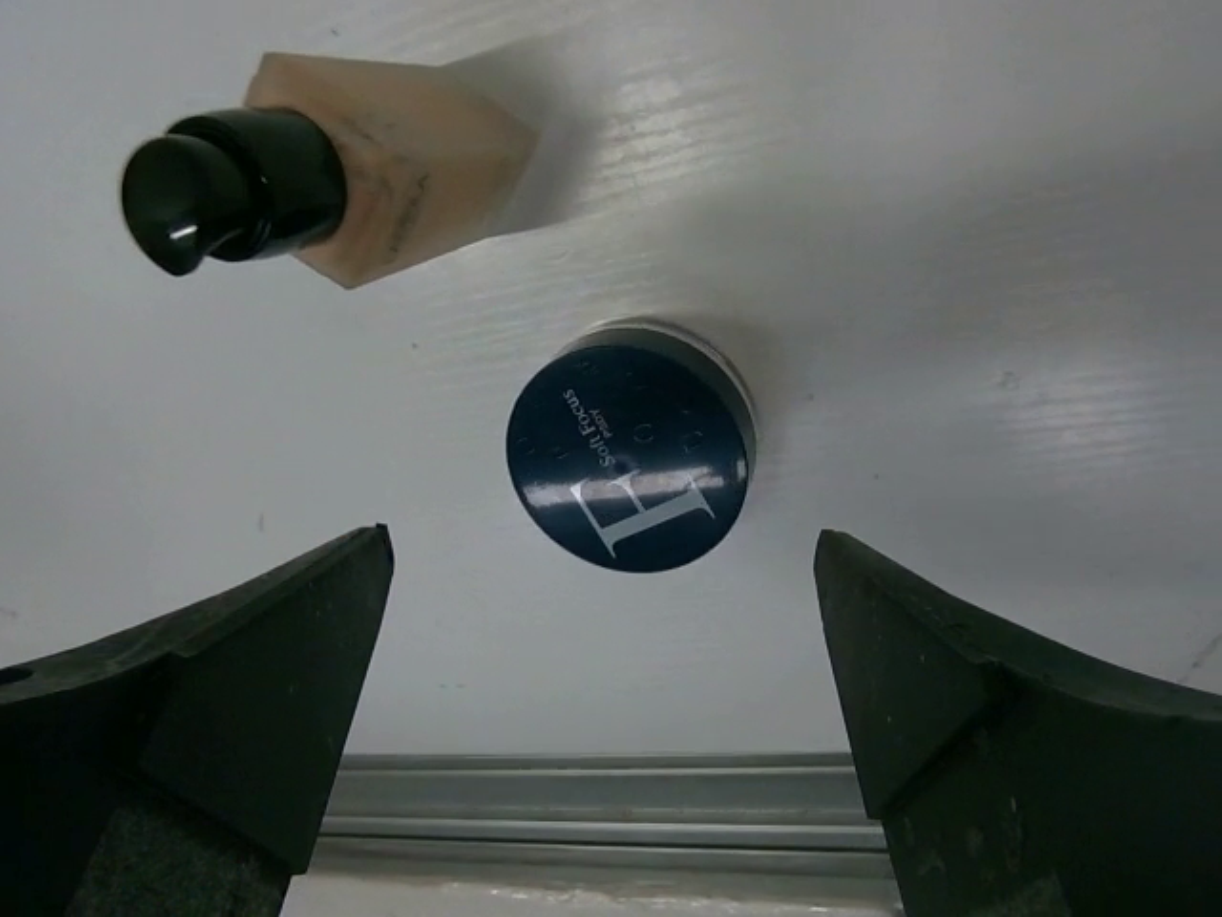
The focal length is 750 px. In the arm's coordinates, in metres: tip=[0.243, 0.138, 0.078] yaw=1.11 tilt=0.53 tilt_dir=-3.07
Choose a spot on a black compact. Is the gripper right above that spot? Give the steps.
Black compact: at (631, 444)
Spot straight below the gripper: (654, 464)
Gap right in the image ~ -0.006 m
Gap up in the image ~ 0.005 m
Image right, in the arm's axes = (cos(yaw), sin(yaw)) = (cos(1.11), sin(1.11)) = (0.445, 0.896)
Image up, in the arm's axes = (-sin(yaw), cos(yaw)) = (-0.896, 0.445)
Move = gap right * image right + gap up * image up = -0.006 * (0.445, 0.896) + 0.005 * (-0.896, 0.445) = (-0.007, -0.003) m
Target = tip + move = (0.243, 0.138) + (-0.007, -0.003) = (0.236, 0.135) m
Length of the move = sqrt((-0.007)**2 + (-0.003)**2) = 0.008 m
Lined up (within 0.02 m)? 0.008 < 0.02, so yes
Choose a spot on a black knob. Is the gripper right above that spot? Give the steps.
Black knob: at (243, 182)
Spot straight below the gripper: (654, 464)
Gap right in the image ~ -0.048 m
Gap up in the image ~ 0.070 m
Image right, in the arm's axes = (cos(yaw), sin(yaw)) = (cos(1.11), sin(1.11)) = (0.445, 0.896)
Image up, in the arm's axes = (-sin(yaw), cos(yaw)) = (-0.896, 0.445)
Move = gap right * image right + gap up * image up = -0.048 * (0.445, 0.896) + 0.070 * (-0.896, 0.445) = (-0.084, -0.012) m
Target = tip + move = (0.243, 0.138) + (-0.084, -0.012) = (0.159, 0.126) m
Length of the move = sqrt((-0.084)**2 + (-0.012)**2) = 0.085 m
Lined up (within 0.02 m)? 0.085 >= 0.02, so no
